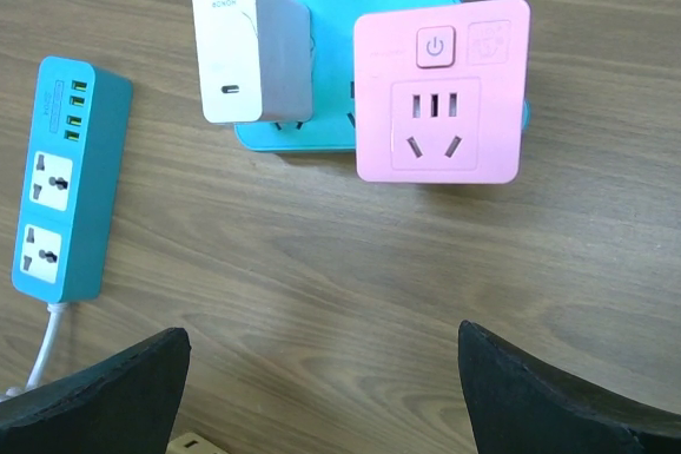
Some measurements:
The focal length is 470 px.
Can you tell how far the white charger is from the camera, in millimetres? Leave out the unit. 180
Along its longest axis, how long is the blue power strip at (83, 100), in millimetres? Leave out the unit. 155
Guess how far the blue power strip at (83, 100) is from the lens. Give it in millimetres. Leave out the unit. 294
